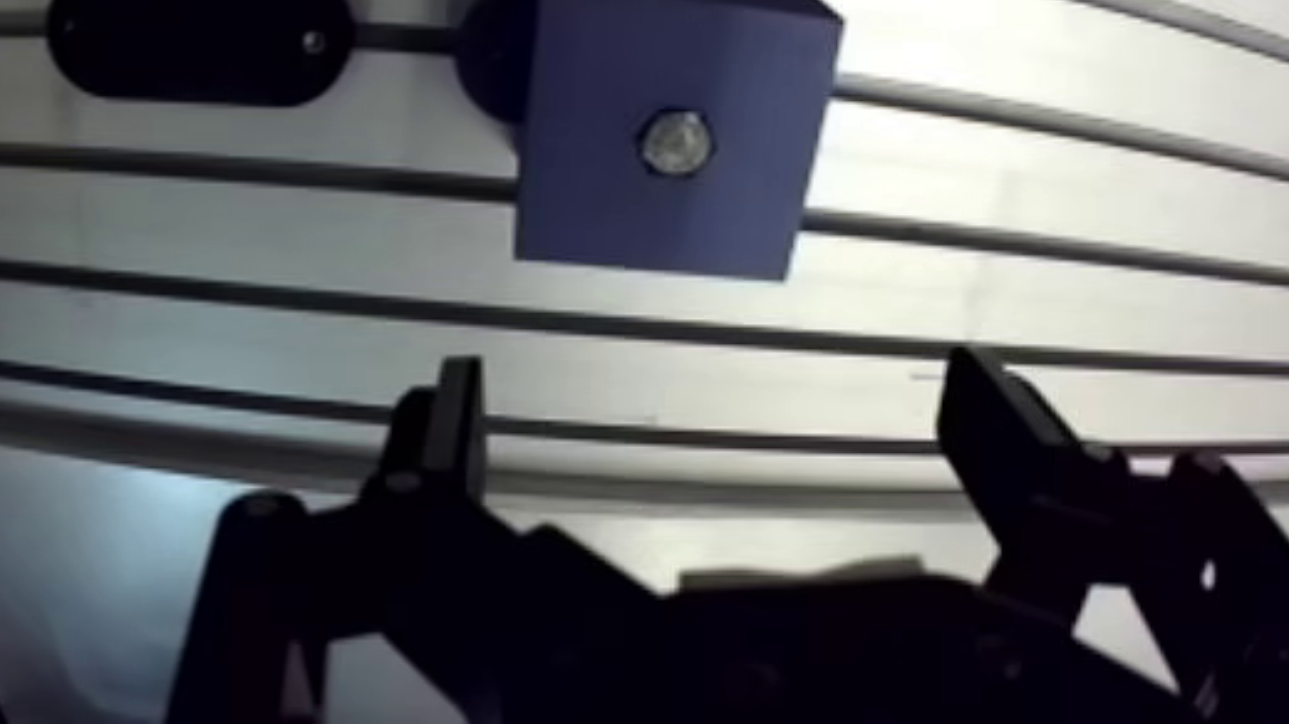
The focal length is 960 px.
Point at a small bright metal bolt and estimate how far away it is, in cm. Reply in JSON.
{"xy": [675, 142], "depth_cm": 23.4}
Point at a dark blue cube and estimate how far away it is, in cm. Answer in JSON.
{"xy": [675, 33], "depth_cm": 22.1}
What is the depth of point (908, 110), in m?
0.306
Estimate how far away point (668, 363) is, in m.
0.354
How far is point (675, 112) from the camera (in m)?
0.231
